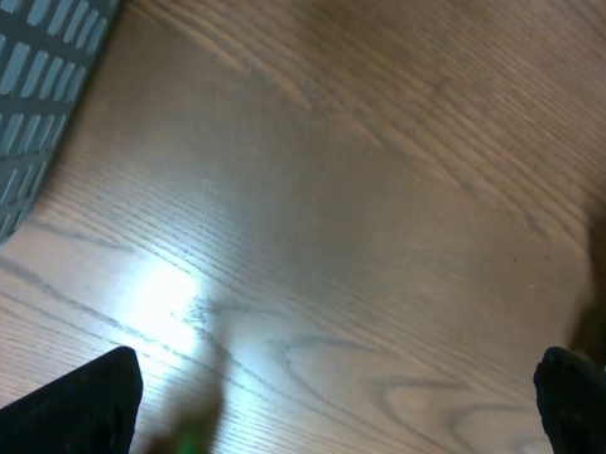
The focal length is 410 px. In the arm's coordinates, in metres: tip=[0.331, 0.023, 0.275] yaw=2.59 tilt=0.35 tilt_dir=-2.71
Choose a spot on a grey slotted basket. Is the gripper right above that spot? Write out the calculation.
Grey slotted basket: at (13, 48)
Where the gripper would land: (271, 212)
Offset right in the picture ~ -0.126 m
Offset up in the picture ~ 0.098 m
Picture right, in the arm's axes = (cos(yaw), sin(yaw)) = (cos(2.59), sin(2.59)) = (-0.852, 0.524)
Picture up, in the arm's axes = (-sin(yaw), cos(yaw)) = (-0.524, -0.852)
Move = offset right * picture right + offset up * picture up = -0.126 * (-0.852, 0.524) + 0.098 * (-0.524, -0.852) = (0.056, -0.150) m
Goal = tip + move = (0.331, 0.023) + (0.056, -0.150) = (0.387, -0.127) m
Length of the move = sqrt(0.056**2 + (-0.150)**2) = 0.160 m
Lined up (within 0.02 m)? 0.160 >= 0.02, so no
